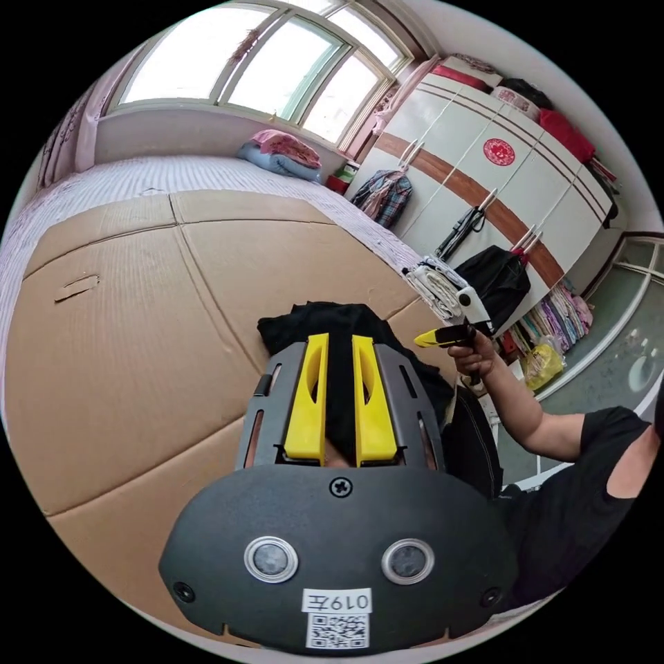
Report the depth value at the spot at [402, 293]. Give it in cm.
78.4cm

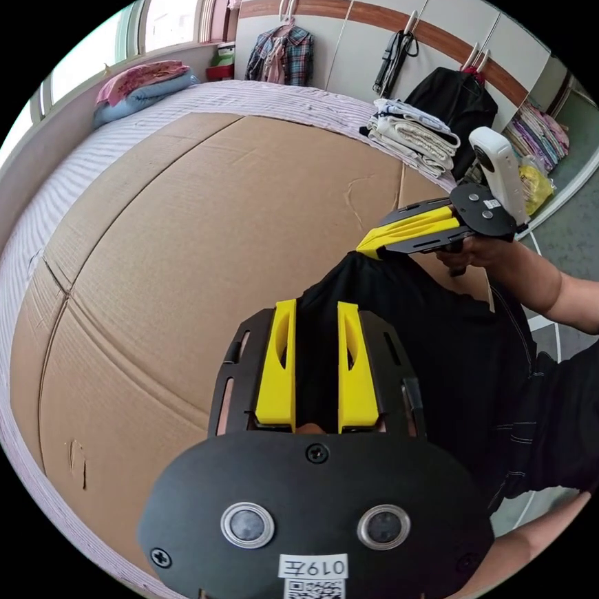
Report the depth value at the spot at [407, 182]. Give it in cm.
45.5cm

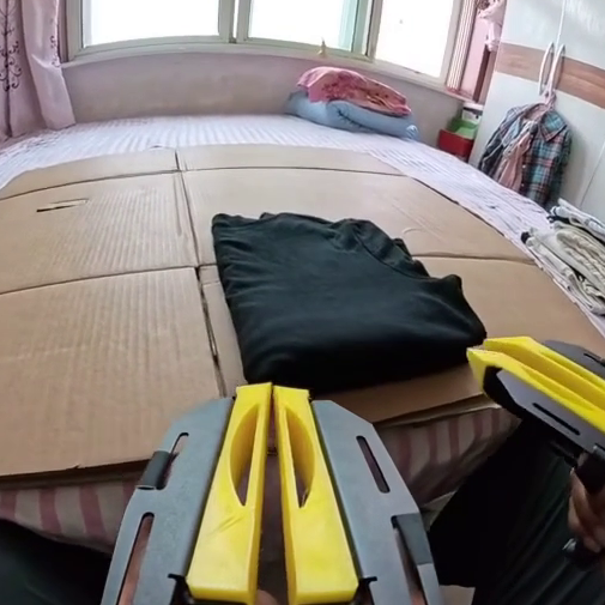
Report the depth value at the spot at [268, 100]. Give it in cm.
240.6cm

